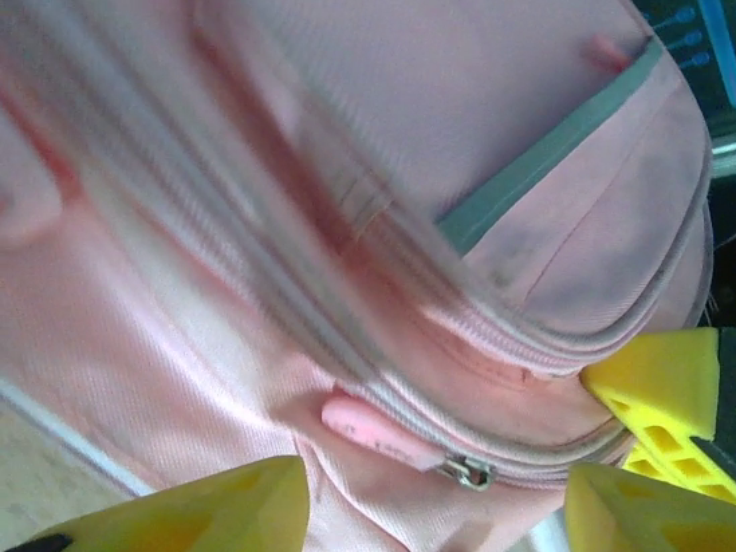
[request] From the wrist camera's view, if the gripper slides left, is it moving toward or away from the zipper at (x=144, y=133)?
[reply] Toward.
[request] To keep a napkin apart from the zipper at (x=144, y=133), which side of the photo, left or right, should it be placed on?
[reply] Right.
